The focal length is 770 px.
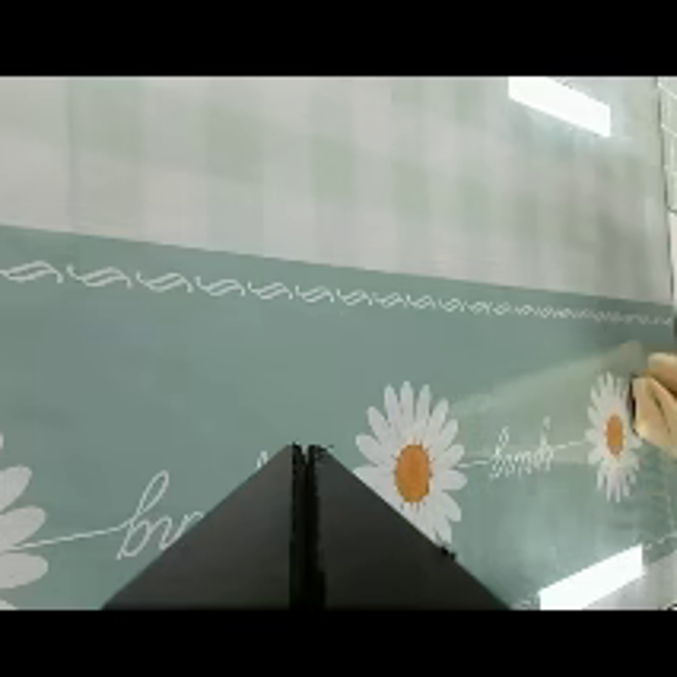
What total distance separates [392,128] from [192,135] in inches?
6.55

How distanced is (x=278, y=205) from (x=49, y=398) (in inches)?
6.71

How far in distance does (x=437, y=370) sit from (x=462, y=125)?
0.186 metres

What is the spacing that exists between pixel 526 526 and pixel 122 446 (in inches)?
14.23

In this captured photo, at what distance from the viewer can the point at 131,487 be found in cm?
34.1

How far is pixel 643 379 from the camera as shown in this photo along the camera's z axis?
75.8 centimetres

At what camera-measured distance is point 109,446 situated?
0.336 metres

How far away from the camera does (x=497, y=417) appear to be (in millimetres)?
572

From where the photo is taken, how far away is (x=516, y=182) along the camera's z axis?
0.620 m

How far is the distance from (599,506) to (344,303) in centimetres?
36.5

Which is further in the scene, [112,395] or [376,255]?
[376,255]

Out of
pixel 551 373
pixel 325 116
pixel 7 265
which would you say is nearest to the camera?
pixel 7 265

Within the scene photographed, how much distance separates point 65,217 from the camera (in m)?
0.331

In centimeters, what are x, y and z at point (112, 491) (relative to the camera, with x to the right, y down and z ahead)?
(-10.0, 6.8, 33.4)

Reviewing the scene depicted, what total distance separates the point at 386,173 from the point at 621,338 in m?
0.360

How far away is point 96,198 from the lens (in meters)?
0.342

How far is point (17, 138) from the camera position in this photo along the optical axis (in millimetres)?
318

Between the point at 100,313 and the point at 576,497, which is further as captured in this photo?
the point at 576,497

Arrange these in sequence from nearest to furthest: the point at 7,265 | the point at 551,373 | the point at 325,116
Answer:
the point at 7,265 < the point at 325,116 < the point at 551,373

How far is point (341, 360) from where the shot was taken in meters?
0.452

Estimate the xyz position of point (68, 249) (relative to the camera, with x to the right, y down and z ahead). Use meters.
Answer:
(-0.118, -0.039, 0.330)

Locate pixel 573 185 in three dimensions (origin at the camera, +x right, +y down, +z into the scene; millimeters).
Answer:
(210, -137, 693)

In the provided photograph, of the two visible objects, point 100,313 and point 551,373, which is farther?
point 551,373
